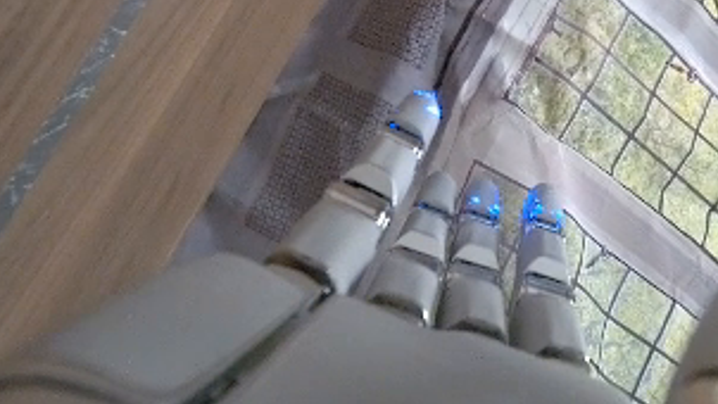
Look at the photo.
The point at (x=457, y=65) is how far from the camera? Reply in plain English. The distance from the camera to the point at (x=457, y=65) comes out to 52.7 centimeters.
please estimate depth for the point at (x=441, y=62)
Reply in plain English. The camera depth at the point at (x=441, y=62) is 53.4 centimeters.
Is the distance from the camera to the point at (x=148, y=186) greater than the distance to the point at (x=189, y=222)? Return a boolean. False
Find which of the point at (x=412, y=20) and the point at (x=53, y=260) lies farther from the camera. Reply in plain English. Comparing the point at (x=412, y=20) with the point at (x=53, y=260), the object at greater depth is the point at (x=412, y=20).
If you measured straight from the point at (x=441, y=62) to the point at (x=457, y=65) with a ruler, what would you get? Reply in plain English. The distance from the point at (x=441, y=62) to the point at (x=457, y=65) is 1.7 centimeters.
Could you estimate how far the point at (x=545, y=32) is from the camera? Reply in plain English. The estimated depth of the point at (x=545, y=32) from the camera is 51.3 centimeters.
